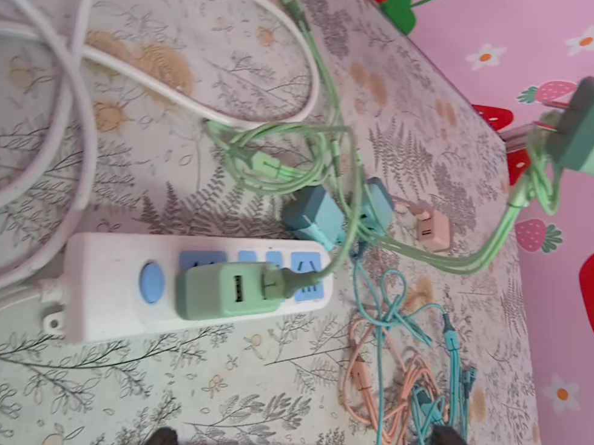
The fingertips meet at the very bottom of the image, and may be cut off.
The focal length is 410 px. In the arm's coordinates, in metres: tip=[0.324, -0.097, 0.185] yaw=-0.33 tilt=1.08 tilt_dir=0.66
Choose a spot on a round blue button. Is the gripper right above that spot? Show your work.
Round blue button: pixel (151, 282)
Spot straight below the gripper: (72, 405)
Gap right in the picture ≈ 0.019 m
Gap up in the picture ≈ 0.057 m
Picture right, in the arm's axes = (cos(yaw), sin(yaw)) = (cos(-0.33), sin(-0.33)) = (0.946, -0.324)
Picture up, in the arm's axes = (-sin(yaw), cos(yaw)) = (0.324, 0.946)
Move = gap right × picture right + gap up × picture up = 0.019 × (0.946, -0.324) + 0.057 × (0.324, 0.946) = (0.036, 0.048) m
New position = tip + move = (0.324, -0.097) + (0.036, 0.048) = (0.360, -0.049) m
Distance to move = √(0.036² + 0.048²) = 0.060 m
Lined up (within 0.02 m)? 0.060 ≥ 0.02, so no
